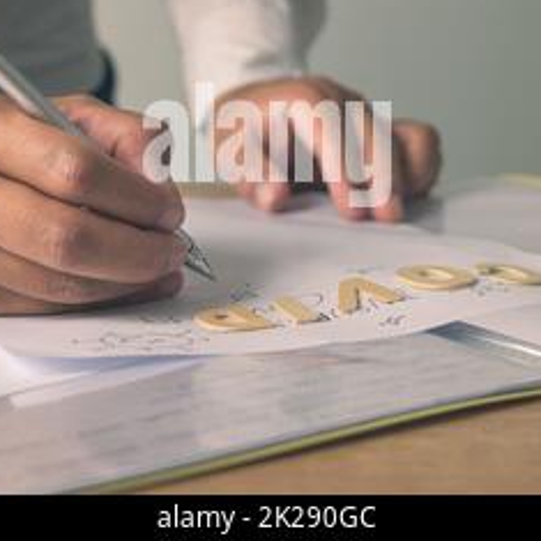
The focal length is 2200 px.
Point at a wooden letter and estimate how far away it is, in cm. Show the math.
Location: (231, 321)
Edge pixels: (196, 318), (275, 325)
Span in pixels = sqrt((275 - 196)^2 + (325 - 318)^2) = 79 px
True span: about 2.3 cm
Distance from the camera = focal length * true span / span in pixels = 2200 * 2.3 / 79 = 64.1 cm
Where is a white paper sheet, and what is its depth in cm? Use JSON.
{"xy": [302, 279], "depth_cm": 69.4}
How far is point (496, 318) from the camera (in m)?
0.644
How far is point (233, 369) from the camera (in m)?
0.605
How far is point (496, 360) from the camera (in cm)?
61.7
